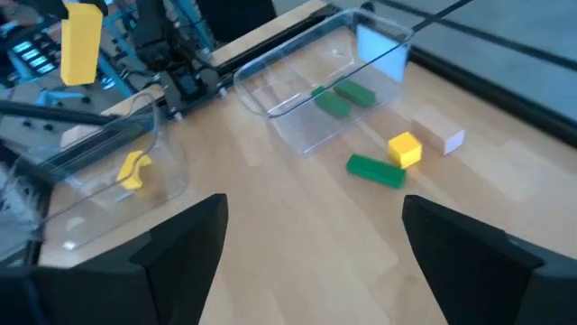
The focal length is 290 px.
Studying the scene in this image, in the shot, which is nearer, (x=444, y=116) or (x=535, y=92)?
(x=444, y=116)

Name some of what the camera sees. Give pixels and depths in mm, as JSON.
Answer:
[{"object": "tan cube", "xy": [443, 136], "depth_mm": 360}]

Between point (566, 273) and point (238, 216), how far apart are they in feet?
1.221

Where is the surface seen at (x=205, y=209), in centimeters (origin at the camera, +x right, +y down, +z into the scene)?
(-2.6, 1.6, 9.2)

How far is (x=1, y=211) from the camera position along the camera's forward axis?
1.458 feet

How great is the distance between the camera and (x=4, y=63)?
1.472 meters

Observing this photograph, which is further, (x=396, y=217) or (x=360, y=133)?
(x=360, y=133)

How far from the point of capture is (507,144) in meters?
0.355

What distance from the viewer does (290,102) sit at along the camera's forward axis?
0.528 m

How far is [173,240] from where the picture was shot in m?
0.071

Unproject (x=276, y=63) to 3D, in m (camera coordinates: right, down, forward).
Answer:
(-0.022, -0.206, 0.622)

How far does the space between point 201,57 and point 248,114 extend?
22.4cm

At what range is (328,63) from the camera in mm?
572

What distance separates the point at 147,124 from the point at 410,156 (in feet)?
1.594

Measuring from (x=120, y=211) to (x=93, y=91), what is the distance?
2367 mm

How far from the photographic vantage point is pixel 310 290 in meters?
0.314

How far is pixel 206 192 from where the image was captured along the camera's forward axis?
1.469ft

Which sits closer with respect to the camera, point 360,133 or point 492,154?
point 492,154
